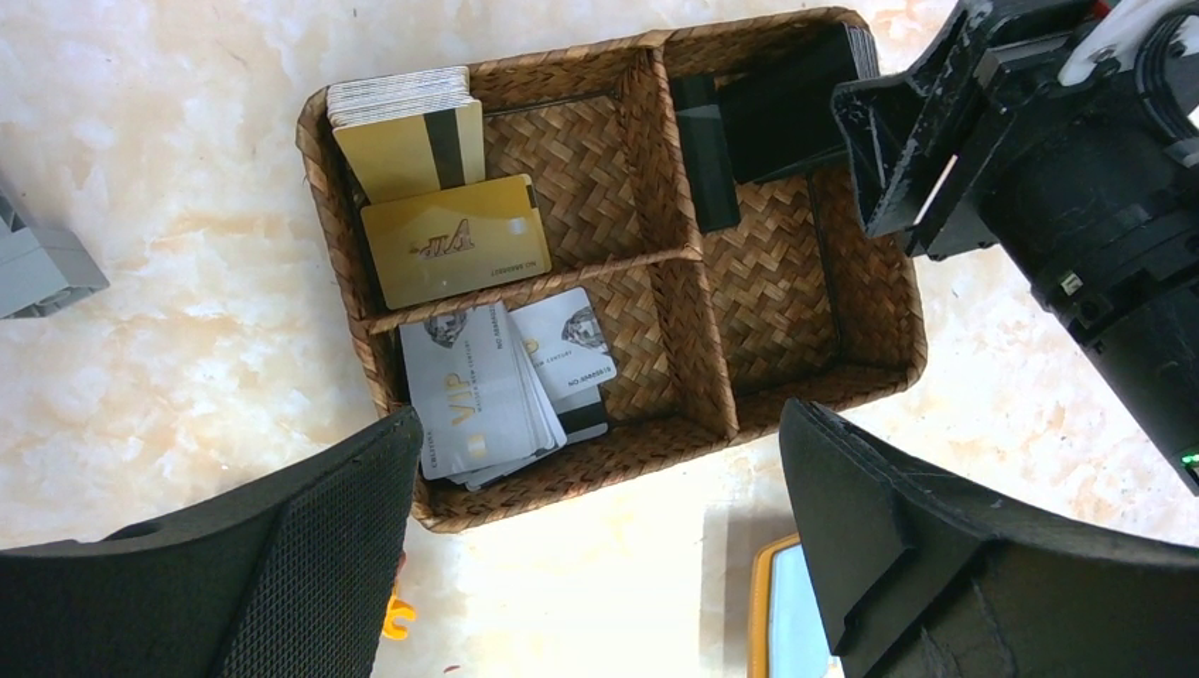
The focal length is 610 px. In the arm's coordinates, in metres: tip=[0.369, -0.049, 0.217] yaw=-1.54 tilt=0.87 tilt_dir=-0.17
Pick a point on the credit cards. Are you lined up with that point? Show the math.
Credit cards: at (481, 389)
Spot straight below the gripper: (532, 369)
Gap right in the picture ≈ -0.027 m
Gap up in the picture ≈ -0.010 m
Picture right, in the arm's axes = (cos(yaw), sin(yaw)) = (cos(-1.54), sin(-1.54)) = (0.031, -1.000)
Picture up, in the arm's axes = (-sin(yaw), cos(yaw)) = (1.000, 0.031)
Move = gap right × picture right + gap up × picture up = -0.027 × (0.031, -1.000) + (-0.010) × (1.000, 0.031) = (-0.011, 0.027) m
Goal = tip + move = (0.369, -0.049) + (-0.011, 0.027) = (0.358, -0.022) m
Distance to move = √((-0.011)² + 0.027²) = 0.029 m
Lined up (within 0.02 m)? 0.029 ≥ 0.02, so no
